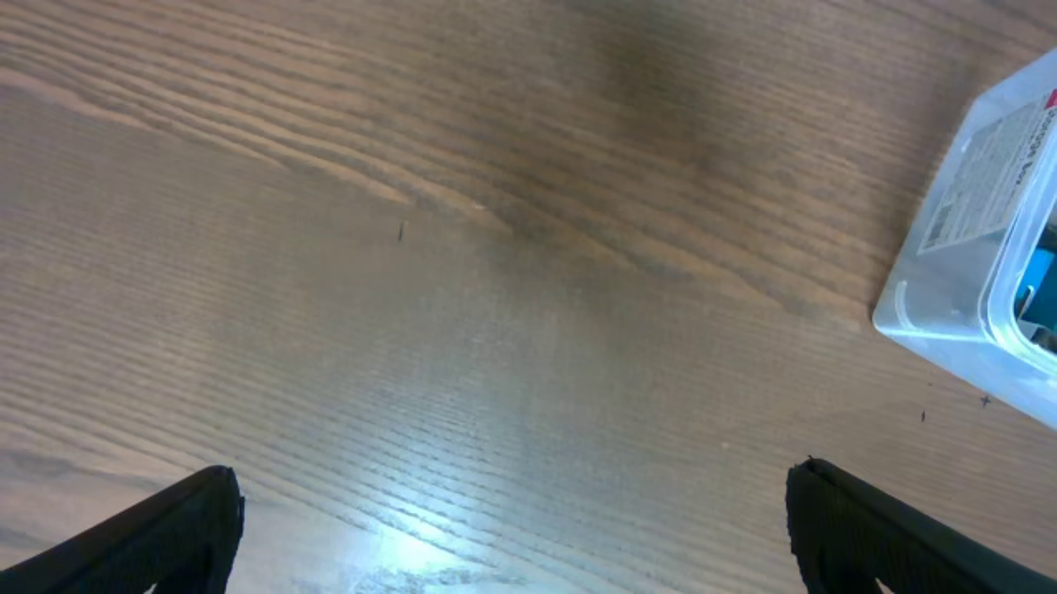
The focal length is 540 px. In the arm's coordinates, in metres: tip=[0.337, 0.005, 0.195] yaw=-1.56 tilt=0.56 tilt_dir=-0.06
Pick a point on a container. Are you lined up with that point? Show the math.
Container: at (948, 311)
Where the gripper would land: (511, 398)
Gap right in the picture: about 0.201 m
Gap up in the picture: about 0.046 m
Picture right, in the arm's axes = (cos(yaw), sin(yaw)) = (cos(-1.56), sin(-1.56)) = (0.011, -1.000)
Picture up, in the arm's axes = (-sin(yaw), cos(yaw)) = (1.000, 0.011)
Move = gap right * picture right + gap up * picture up = 0.201 * (0.011, -1.000) + 0.046 * (1.000, 0.011) = (0.048, -0.200) m
Target = tip + move = (0.337, 0.005) + (0.048, -0.200) = (0.385, -0.195) m
Length of the move = sqrt(0.048^2 + (-0.200)^2) = 0.206 m
Lined up (within 0.02 m)? 0.206 >= 0.02, so no
